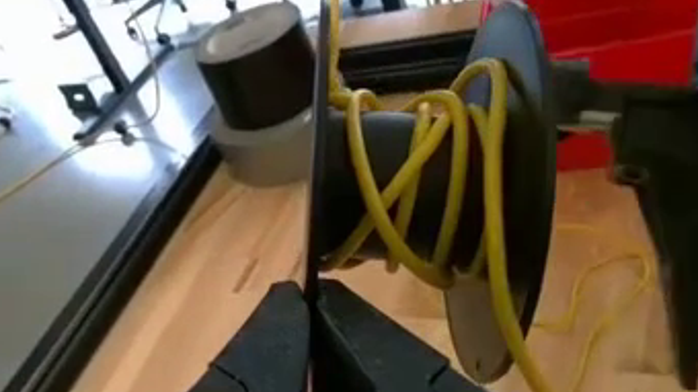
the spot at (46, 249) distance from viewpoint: 89 inches
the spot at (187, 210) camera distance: 25 inches
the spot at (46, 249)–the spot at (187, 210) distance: 74 inches
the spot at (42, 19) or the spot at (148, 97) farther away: The spot at (42, 19)
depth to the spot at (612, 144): 9 inches
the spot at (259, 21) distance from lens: 24 inches
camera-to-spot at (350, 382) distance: 3 inches
